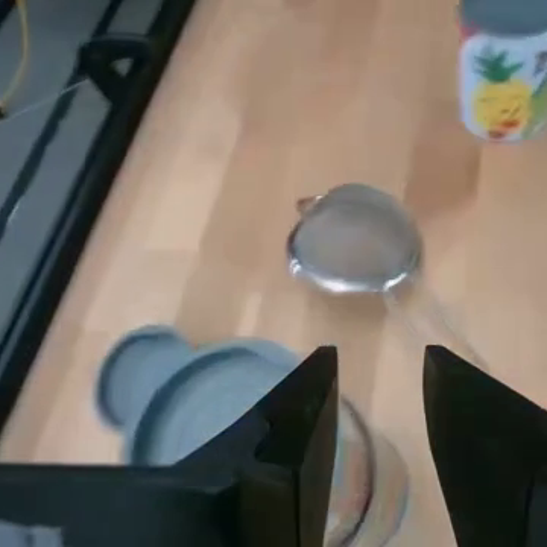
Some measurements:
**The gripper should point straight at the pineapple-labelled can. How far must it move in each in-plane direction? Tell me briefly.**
Just 9.0cm right and 9.1cm up.

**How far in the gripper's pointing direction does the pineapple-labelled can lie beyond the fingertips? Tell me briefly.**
20.2cm in the pointing direction.

